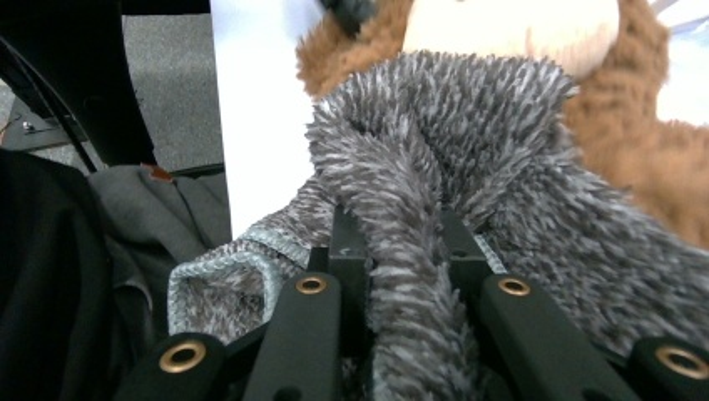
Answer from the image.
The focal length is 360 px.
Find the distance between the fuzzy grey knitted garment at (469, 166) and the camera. Estimated at 10.8 cm.
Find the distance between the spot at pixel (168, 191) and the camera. Estimated at 33.0 cm.
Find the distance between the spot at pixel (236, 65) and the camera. Estimated at 26.8 cm.
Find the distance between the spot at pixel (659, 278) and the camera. Estimated at 8.3 cm.
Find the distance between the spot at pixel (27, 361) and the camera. Estimated at 18.4 cm.
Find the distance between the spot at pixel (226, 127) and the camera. Estimated at 23.8 cm.
